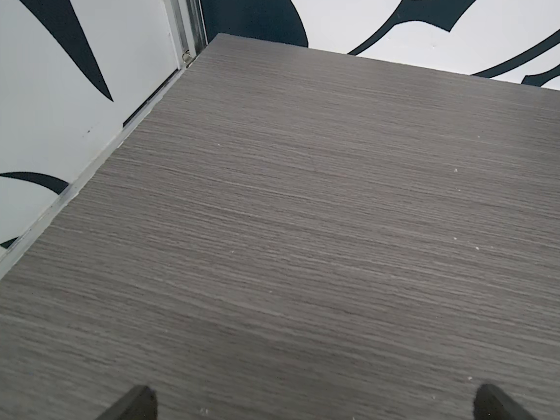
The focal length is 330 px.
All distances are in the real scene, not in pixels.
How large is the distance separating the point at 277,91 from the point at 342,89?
71mm

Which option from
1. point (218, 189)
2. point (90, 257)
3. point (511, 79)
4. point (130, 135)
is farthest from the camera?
point (511, 79)

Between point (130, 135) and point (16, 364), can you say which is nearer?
point (16, 364)

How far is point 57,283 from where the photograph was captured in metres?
0.20

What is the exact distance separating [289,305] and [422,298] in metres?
0.08

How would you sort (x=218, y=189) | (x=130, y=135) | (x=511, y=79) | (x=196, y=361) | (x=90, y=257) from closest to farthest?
(x=196, y=361)
(x=90, y=257)
(x=218, y=189)
(x=130, y=135)
(x=511, y=79)

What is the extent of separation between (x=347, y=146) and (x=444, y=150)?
0.09 meters

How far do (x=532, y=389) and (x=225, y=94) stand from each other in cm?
33.2

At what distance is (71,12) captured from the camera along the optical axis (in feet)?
0.96

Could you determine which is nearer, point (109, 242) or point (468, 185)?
point (109, 242)

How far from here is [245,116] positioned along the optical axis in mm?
323

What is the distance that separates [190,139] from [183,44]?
198 millimetres

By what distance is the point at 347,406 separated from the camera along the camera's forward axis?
0.16m

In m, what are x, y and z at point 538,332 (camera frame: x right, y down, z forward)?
(0.151, 0.067, 0.179)

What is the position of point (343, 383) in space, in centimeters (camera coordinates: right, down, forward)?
(3.3, 8.3, 16.3)

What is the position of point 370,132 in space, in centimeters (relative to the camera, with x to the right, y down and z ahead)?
(8.7, -6.8, 30.8)

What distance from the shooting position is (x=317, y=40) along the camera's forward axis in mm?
417

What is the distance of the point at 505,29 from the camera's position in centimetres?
35.3

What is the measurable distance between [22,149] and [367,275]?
0.900ft

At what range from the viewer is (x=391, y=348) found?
0.571 ft

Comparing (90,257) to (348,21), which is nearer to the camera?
(90,257)

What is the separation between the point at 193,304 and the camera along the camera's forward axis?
194mm

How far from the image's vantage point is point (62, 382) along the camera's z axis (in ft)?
0.55
